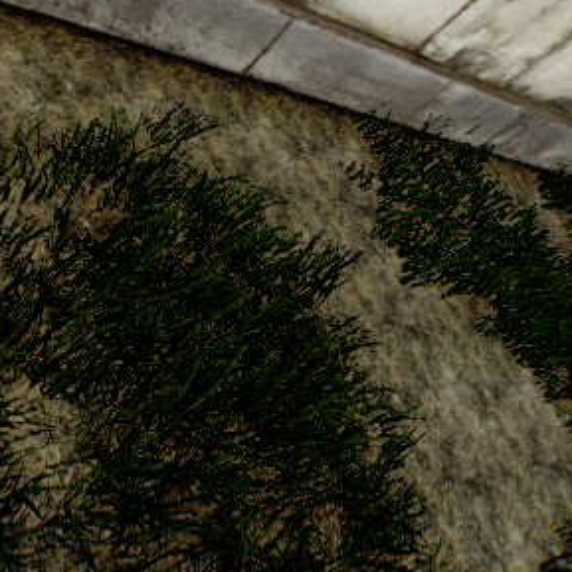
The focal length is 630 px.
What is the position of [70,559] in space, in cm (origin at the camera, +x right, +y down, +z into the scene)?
(-86, 104, 260)

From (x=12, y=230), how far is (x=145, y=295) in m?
0.77

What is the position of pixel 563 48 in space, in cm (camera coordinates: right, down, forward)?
(234, -207, 550)

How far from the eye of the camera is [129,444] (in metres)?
2.70

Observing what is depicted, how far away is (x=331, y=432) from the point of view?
3.32m

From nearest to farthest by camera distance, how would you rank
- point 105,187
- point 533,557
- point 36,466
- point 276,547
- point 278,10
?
point 36,466 < point 276,547 < point 105,187 < point 278,10 < point 533,557

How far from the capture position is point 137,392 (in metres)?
2.81

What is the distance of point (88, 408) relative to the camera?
9.47ft

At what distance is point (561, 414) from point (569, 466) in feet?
1.39

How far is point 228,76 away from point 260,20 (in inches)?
28.6

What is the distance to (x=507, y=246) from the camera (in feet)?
19.2

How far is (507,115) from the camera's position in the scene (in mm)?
6212

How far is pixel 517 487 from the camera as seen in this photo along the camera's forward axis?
4.68m

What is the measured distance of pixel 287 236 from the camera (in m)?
4.33

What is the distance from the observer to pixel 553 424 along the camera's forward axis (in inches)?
210

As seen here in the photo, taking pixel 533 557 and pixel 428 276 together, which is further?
pixel 428 276

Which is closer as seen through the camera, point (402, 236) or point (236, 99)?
point (236, 99)

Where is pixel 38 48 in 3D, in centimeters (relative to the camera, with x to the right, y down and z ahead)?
(-154, -148, 360)

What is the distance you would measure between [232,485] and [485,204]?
4.47 meters

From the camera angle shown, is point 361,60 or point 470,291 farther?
point 470,291

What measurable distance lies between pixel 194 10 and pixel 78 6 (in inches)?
29.8

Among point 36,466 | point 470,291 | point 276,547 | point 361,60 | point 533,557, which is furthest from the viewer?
point 470,291

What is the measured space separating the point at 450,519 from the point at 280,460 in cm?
130
